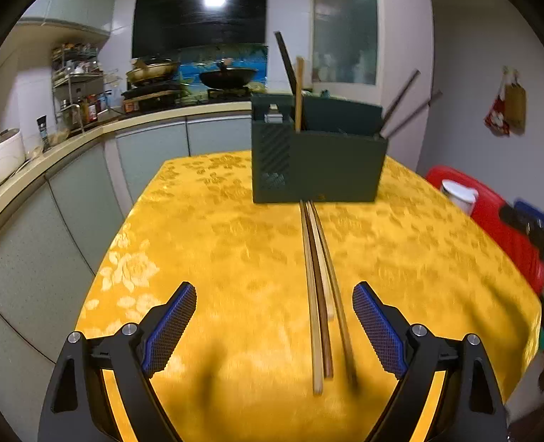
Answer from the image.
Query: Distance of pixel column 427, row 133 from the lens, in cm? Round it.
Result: about 172 centimetres
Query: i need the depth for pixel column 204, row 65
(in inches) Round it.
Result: about 44 inches
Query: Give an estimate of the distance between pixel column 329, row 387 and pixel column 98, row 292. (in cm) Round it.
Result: about 25 centimetres
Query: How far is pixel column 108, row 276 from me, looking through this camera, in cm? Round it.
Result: about 20 centimetres
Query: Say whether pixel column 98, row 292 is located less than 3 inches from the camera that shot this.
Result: nope
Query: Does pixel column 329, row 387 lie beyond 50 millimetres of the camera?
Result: yep
